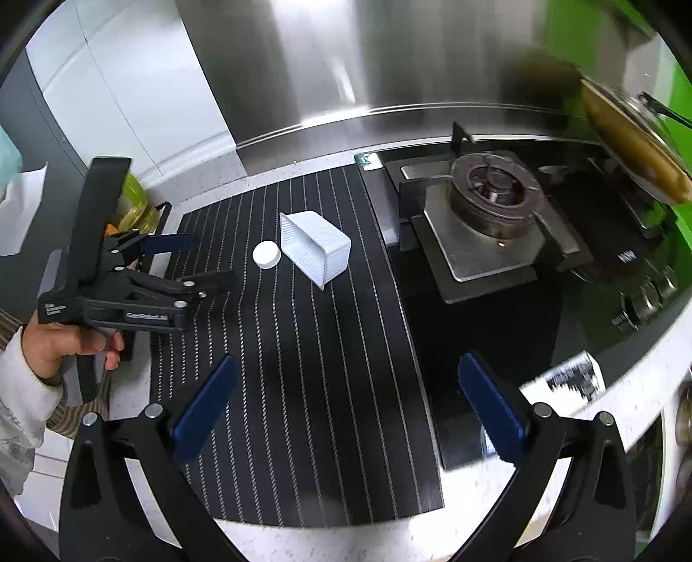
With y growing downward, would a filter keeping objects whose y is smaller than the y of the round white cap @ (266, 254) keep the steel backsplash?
yes
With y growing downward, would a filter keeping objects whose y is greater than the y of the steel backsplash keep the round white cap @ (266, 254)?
yes
